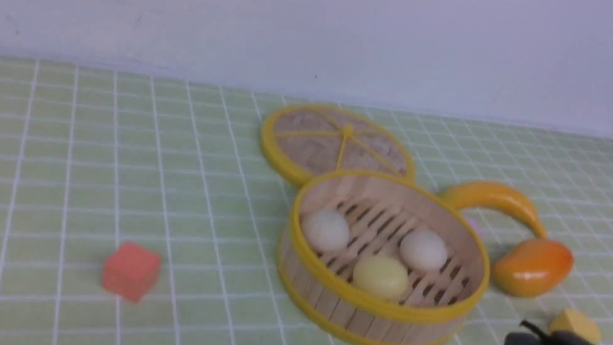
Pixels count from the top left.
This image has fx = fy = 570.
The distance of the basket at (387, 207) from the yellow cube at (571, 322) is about 23.9 cm.
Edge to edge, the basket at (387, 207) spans 19.8 cm.
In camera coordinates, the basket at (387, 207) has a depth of 68.0 cm.
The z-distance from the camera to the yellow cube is 62.4 cm.
